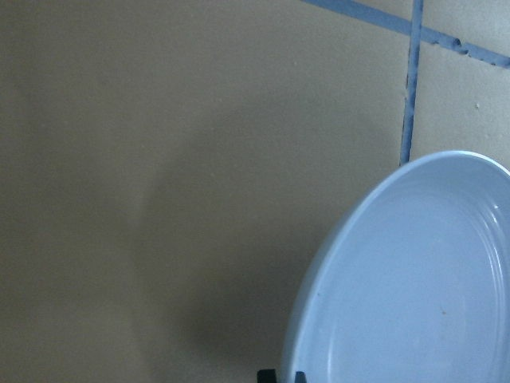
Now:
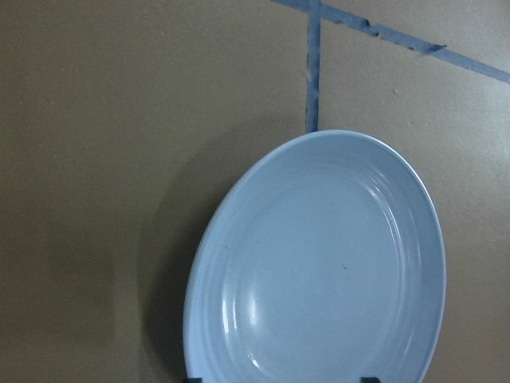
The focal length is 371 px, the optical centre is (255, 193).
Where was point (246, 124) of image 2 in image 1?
[355, 142]
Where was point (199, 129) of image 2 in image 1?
[318, 148]
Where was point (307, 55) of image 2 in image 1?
[407, 76]
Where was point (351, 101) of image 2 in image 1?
[440, 117]
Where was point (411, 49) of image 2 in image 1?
[493, 64]
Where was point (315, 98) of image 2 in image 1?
[411, 115]
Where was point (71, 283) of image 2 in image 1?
[220, 283]
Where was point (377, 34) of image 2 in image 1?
[466, 52]
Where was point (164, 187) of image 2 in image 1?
[290, 201]
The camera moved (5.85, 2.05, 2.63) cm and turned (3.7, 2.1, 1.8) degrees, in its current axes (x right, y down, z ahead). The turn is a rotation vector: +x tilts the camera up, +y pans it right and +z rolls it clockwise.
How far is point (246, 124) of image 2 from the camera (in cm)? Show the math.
Same point in image 1: (355, 142)
Lens distortion: small
Corrected for the turn = (355, 142) rotated by (-3.7, -2.1, -1.8) degrees = (339, 164)
Parallax in x = 339 - 246 = 93 px
Pixels from centre = 339 - 255 = 84 px
Depth = (focal length * move right - pixels from centre * move ahead) / parallax = (371 * 5.85 - 84 * 2.63) / 93 = (2170.35 - 220.92) / 93 = 1949.43 / 93 = 21.0 cm
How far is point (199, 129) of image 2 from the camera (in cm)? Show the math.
Same point in image 1: (318, 148)
Lens distortion: small
Corrected for the turn = (318, 148) rotated by (-3.7, -2.1, -1.8) degrees = (303, 171)
Parallax in x = 303 - 199 = 104 px
Pixels from centre = 303 - 255 = 48 px
Depth = (focal length * move right - pixels from centre * move ahead) / parallax = (371 * 5.85 - 48 * 2.63) / 104 = (2170.35 - 126.24) / 104 = 2044.11 / 104 = 19.7 cm
